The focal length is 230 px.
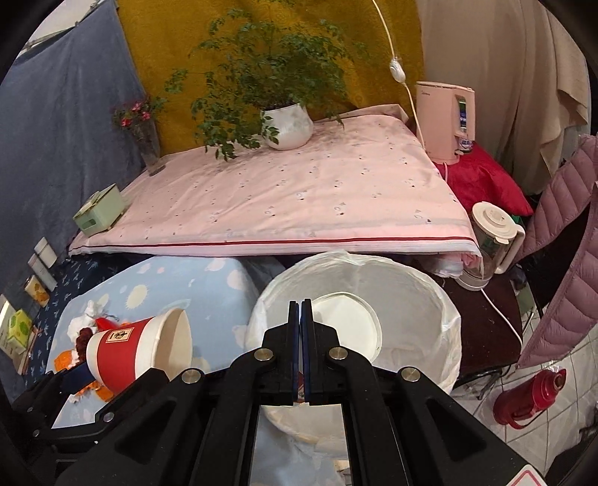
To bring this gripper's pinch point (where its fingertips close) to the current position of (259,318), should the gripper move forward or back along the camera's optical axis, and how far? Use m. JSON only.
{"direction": "forward", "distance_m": 0.143}

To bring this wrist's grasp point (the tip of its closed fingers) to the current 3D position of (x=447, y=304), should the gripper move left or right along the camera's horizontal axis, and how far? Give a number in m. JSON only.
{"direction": "right", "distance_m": 0.173}

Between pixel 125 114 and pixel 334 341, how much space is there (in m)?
1.215

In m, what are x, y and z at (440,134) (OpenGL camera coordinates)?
(0.392, 0.328, -0.501)

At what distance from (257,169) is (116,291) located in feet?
1.559

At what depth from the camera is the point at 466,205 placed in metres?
0.518

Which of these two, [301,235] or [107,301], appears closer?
[301,235]

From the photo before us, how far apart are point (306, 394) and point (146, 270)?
1.652 feet

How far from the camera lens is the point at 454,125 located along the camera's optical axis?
0.470 meters

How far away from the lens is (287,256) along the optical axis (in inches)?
15.38

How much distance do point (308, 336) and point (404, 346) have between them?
0.327 meters

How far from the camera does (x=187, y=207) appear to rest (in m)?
0.521

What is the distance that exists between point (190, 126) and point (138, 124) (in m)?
0.271

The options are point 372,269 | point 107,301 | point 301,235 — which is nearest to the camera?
point 372,269

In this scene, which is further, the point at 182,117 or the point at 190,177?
the point at 182,117

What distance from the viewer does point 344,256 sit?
12.51 inches

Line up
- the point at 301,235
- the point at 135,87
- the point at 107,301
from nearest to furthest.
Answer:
the point at 301,235, the point at 107,301, the point at 135,87

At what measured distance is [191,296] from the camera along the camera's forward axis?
350mm

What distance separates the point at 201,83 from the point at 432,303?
1072 millimetres

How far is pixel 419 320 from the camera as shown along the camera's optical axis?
0.289 meters

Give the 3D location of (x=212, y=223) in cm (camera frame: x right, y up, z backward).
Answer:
(-17.2, 5.4, -42.9)

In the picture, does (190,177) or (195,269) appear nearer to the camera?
(195,269)

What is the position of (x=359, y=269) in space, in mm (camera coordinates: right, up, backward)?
(83, -25, -319)

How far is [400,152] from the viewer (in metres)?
0.513

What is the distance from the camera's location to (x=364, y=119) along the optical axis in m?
0.720

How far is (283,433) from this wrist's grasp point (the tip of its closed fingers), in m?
0.177

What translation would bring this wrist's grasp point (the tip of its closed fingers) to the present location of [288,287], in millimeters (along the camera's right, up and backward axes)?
(-18, -11, -180)
